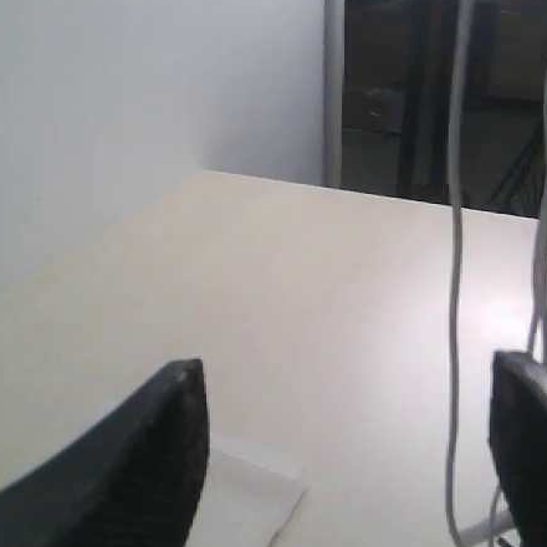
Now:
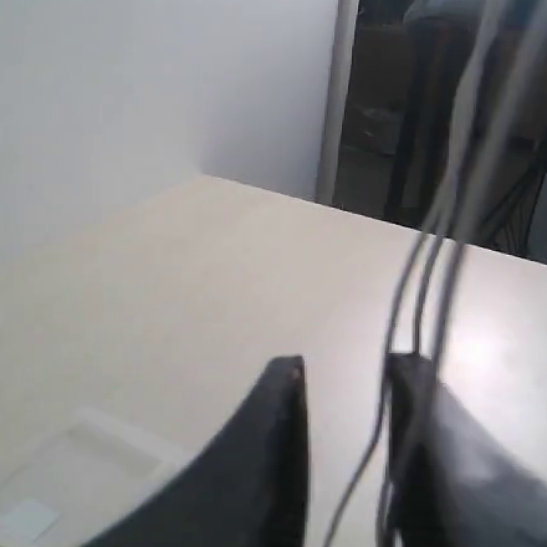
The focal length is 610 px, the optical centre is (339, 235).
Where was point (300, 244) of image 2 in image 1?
[306, 228]
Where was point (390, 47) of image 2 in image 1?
[386, 25]
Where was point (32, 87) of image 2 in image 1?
[29, 105]
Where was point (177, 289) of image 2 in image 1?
[190, 283]
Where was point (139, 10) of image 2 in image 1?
[124, 18]
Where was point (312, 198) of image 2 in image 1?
[319, 183]
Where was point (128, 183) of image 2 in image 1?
[134, 187]
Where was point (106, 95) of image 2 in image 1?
[101, 104]
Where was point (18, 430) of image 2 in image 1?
[51, 428]
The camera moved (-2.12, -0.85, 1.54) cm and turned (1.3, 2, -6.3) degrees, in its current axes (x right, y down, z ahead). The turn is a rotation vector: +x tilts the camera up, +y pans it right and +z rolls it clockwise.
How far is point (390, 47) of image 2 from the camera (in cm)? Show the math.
In image 1: (386, 25)
Lens distortion: small
Without the rotation = (386, 25) rotated by (-1.3, -2, 6.3) degrees = (386, 46)
Shift in x = 386 − 390 = -4 px, too small to triangulate
Depth ≈ 299.8 cm
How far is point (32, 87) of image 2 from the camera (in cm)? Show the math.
In image 1: (29, 105)
Lens distortion: small
Without the rotation = (29, 105) rotated by (-1.3, -2, 6.3) degrees = (19, 82)
Shift in x = 19 − 32 = -13 px
Pixels from centre = 19 − 339 = -320 px
Depth = (focal length × move right − pixels from centre × move ahead) ÷ shift = (610 × (-2.12) − (-320) × 1.54) ÷ (-13) = (-1293.2 − (-492.8)) ÷ (-13) = -800.4 ÷ (-13) = 61.6 cm
